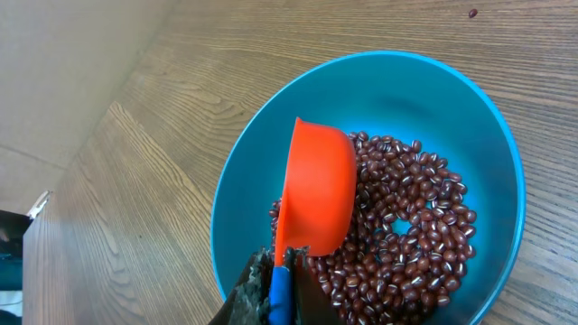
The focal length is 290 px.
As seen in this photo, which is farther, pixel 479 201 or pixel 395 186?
pixel 395 186

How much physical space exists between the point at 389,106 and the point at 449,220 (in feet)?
0.262

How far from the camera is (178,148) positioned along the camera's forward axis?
0.469 m

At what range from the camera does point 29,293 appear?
0.589m

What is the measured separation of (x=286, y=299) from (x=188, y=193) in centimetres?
35.8

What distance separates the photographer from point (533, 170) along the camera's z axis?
189mm

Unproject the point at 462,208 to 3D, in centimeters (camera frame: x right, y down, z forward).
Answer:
(9.7, 2.6, 16.0)

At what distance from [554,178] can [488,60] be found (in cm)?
10.8

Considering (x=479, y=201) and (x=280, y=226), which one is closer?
(x=280, y=226)

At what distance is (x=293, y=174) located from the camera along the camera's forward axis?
11.2 centimetres

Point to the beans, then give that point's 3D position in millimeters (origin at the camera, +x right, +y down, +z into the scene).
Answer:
[422,242], at (76, 46, 164)

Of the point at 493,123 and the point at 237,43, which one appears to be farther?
the point at 237,43

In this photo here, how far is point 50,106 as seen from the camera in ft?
2.311

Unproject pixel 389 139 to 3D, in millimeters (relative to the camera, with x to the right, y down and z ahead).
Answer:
(72, -15, 205)

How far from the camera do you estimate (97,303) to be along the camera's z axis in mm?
428

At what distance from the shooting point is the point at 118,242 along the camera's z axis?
461 millimetres

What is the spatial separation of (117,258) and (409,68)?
476 mm

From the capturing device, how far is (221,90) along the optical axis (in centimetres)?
46.3
